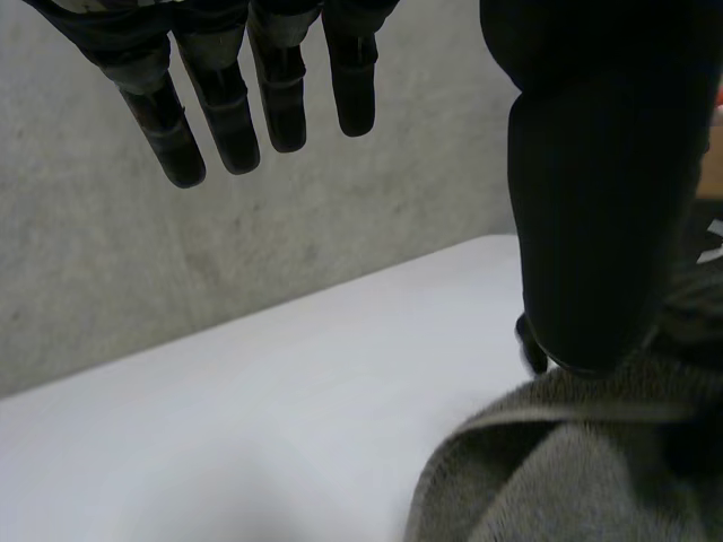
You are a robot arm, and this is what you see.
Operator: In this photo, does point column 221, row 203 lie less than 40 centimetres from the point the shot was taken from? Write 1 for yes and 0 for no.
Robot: 0
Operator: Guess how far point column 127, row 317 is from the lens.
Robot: 63.2 centimetres
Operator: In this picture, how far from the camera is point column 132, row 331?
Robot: 63.8 centimetres
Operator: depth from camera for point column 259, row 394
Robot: 45.6 centimetres
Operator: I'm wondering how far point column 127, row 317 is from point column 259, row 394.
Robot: 29.7 centimetres
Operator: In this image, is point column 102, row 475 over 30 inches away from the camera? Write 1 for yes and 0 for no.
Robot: 0
